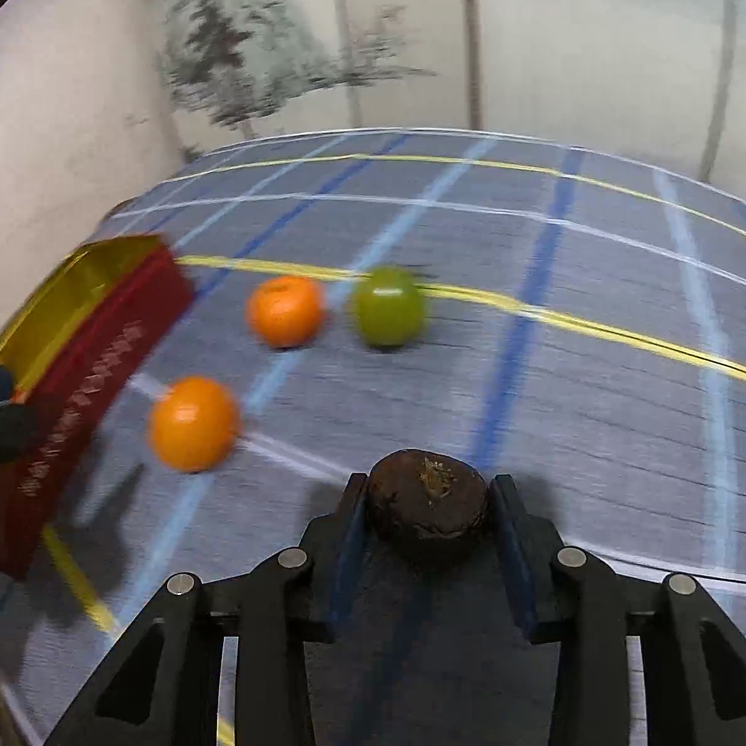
Scanning the image right to left, which of the small orange at pixel <195, 420> or the green fruit at pixel <388, 302> would the arm reach last?
(1) the green fruit
(2) the small orange
Answer: (2) the small orange
If the photo were rotated 180 degrees, would the green fruit at pixel <388, 302> be to the right or left of the small orange at pixel <195, 420>?
(1) left
(2) right
Answer: (1) left
